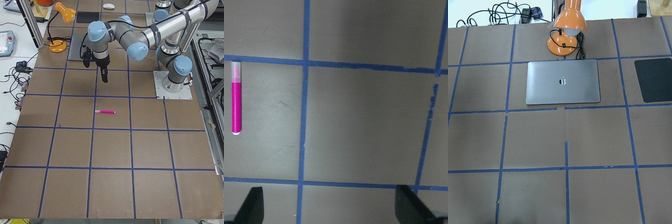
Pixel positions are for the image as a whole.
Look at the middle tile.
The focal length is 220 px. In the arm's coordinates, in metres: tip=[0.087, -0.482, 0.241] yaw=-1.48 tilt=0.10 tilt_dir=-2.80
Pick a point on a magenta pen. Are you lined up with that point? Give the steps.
Magenta pen: at (236, 99)
Spot straight below the gripper: (314, 114)
Error right in the picture ~ -0.144 m
Error up in the picture ~ 0.032 m
Picture right, in the arm's axes = (cos(yaw), sin(yaw)) = (cos(-1.48), sin(-1.48)) = (0.091, -0.996)
Picture up, in the arm's axes = (-sin(yaw), cos(yaw)) = (0.996, 0.091)
Move = error right * picture right + error up * picture up = -0.144 * (0.091, -0.996) + 0.032 * (0.996, 0.091) = (0.019, 0.146) m
Target = tip + move = (0.087, -0.482) + (0.019, 0.146) = (0.106, -0.336) m
Length of the move = sqrt(0.019**2 + 0.146**2) = 0.147 m
Lined up (within 0.02 m)? 0.147 >= 0.02, so no
